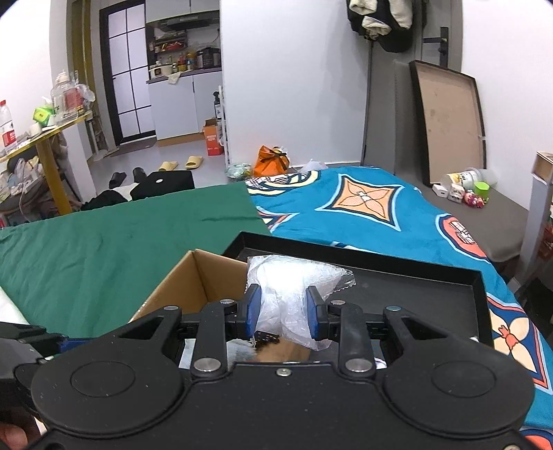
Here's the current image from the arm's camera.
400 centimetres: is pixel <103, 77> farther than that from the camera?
No
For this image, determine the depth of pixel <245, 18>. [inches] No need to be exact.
Roughly 42 inches
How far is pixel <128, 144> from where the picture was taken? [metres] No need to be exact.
Roughly 2.65 metres
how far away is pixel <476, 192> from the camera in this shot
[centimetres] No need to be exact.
Roughly 63 centimetres
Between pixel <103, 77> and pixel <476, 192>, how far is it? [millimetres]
Roughly 3574 millimetres
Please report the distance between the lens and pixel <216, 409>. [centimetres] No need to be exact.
Roughly 4 centimetres
